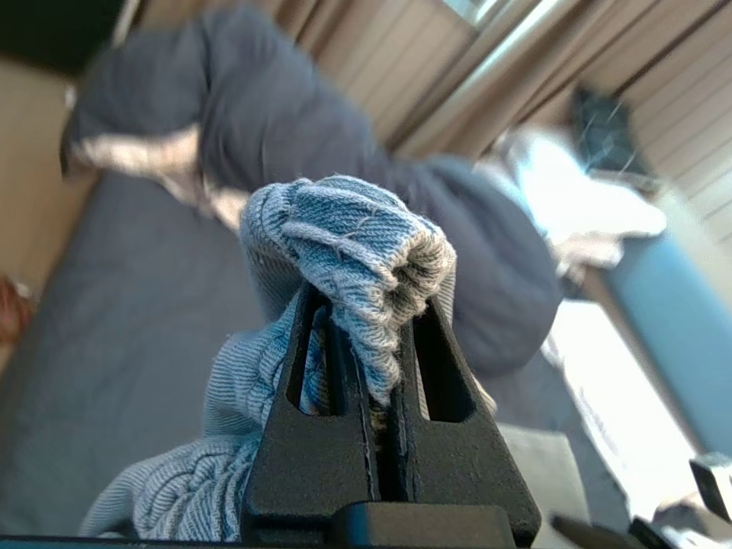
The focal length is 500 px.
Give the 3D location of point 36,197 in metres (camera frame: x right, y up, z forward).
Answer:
(-1.070, 0.253, 1.516)

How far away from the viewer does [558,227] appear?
1.886 metres

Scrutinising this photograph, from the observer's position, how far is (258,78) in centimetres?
107.8

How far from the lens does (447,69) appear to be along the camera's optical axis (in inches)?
84.71

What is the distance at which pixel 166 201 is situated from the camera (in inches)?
39.54

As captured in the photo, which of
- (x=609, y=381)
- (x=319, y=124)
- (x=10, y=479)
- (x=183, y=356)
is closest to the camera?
(x=10, y=479)

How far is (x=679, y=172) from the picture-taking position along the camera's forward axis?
6.703ft

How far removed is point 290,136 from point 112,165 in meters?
0.387

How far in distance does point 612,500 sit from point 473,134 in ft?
4.914

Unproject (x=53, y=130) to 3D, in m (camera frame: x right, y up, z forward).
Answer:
(-1.155, 0.533, 1.732)

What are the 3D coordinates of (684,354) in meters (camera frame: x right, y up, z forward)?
(1.084, -0.274, 1.795)

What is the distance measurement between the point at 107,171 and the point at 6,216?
2.255 feet

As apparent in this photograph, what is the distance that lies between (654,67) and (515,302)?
158.3 centimetres

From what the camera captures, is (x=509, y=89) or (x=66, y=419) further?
(x=509, y=89)

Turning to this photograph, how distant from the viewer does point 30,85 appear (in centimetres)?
182.8

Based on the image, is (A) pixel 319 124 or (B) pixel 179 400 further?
(A) pixel 319 124

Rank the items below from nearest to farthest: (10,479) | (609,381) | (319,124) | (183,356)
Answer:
1. (10,479)
2. (183,356)
3. (319,124)
4. (609,381)

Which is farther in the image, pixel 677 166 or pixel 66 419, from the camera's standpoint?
pixel 677 166

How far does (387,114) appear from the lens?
7.385 ft

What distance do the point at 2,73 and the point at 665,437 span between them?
2637mm

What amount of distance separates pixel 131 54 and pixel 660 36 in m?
2.005

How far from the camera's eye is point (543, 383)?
1516mm

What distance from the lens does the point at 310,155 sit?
1088mm
